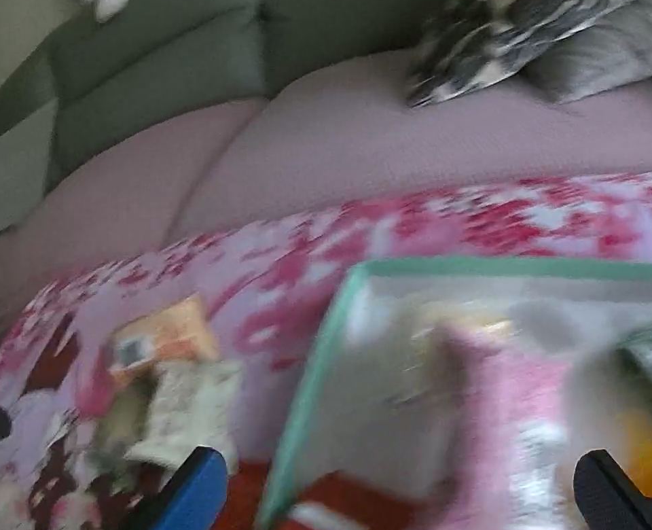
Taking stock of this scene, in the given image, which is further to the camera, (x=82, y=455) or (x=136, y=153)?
(x=136, y=153)

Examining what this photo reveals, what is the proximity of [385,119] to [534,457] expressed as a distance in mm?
431

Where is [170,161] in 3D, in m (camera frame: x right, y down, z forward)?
(-0.291, -0.197, 0.726)

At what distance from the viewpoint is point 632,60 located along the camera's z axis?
34.5cm

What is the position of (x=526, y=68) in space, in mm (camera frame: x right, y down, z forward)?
(232, -253, 433)

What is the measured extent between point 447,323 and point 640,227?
194 millimetres

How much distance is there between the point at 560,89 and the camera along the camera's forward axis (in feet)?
1.28

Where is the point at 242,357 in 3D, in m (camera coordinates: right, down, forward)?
(-0.061, 0.064, 0.288)

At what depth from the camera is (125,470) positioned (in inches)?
9.28

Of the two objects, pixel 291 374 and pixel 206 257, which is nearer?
pixel 291 374

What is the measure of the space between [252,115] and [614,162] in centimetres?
71.9

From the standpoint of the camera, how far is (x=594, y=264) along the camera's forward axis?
0.21 metres

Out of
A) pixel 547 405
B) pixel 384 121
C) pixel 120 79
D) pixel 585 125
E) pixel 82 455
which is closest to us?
pixel 547 405

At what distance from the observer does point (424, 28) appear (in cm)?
49.3

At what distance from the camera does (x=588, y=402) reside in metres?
0.18

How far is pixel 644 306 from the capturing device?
0.661ft

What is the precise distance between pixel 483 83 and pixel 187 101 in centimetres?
75.3

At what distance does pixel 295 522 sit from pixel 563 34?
0.50 metres

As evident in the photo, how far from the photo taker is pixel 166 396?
0.804ft

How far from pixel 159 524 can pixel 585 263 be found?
0.800 feet

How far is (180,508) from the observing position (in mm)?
78

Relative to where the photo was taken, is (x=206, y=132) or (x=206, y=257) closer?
(x=206, y=257)

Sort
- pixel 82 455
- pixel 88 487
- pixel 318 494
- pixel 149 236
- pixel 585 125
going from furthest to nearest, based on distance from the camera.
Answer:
pixel 149 236, pixel 585 125, pixel 82 455, pixel 88 487, pixel 318 494
